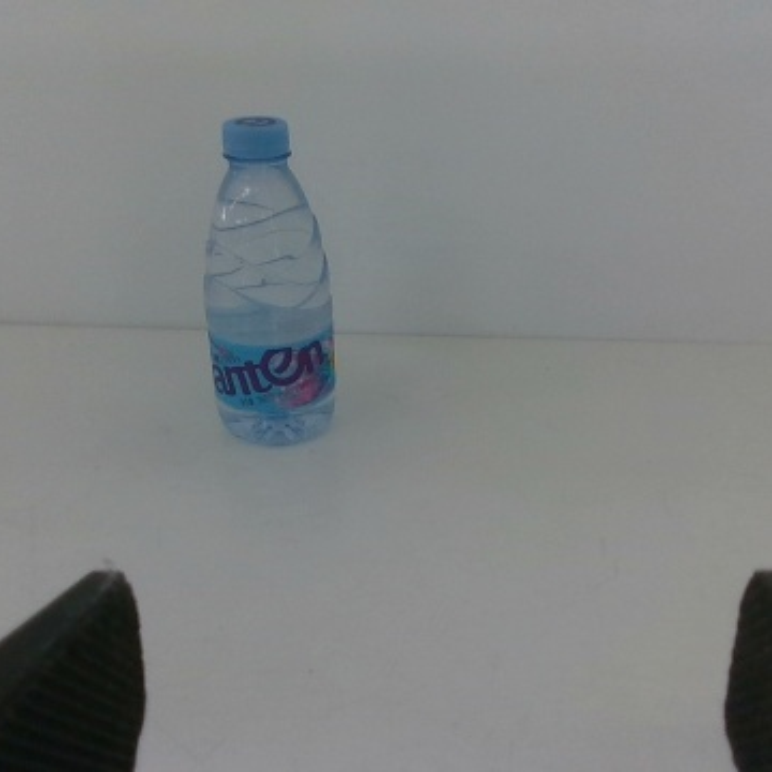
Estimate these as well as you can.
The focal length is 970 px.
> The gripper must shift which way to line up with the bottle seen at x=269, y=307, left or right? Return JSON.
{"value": "left"}
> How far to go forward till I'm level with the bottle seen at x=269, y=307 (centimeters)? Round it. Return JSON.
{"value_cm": 37}
